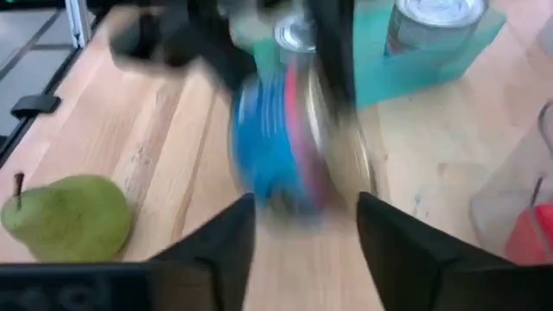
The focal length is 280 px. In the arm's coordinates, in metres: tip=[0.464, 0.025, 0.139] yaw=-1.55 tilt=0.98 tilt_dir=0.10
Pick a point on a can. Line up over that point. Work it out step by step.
Can: pixel (285, 155)
Spot straight below the gripper: (311, 279)
Gap right in the picture ≈ -0.007 m
Gap up in the picture ≈ 0.024 m
Picture right, in the arm's axes = (cos(yaw), sin(yaw)) = (cos(-1.55), sin(-1.55)) = (0.021, -1.000)
Picture up, in the arm's axes = (-sin(yaw), cos(yaw)) = (1.000, 0.021)
Move = gap right × picture right + gap up × picture up = -0.007 × (0.021, -1.000) + 0.024 × (1.000, 0.021) = (0.024, 0.008) m
Target = tip + move = (0.464, 0.025) + (0.024, 0.008) = (0.488, 0.033) m
Length of the move = √(0.024² + 0.008²) = 0.025 m
Already lined up (within 0.02 m)? 0.025 ≥ 0.02, so no
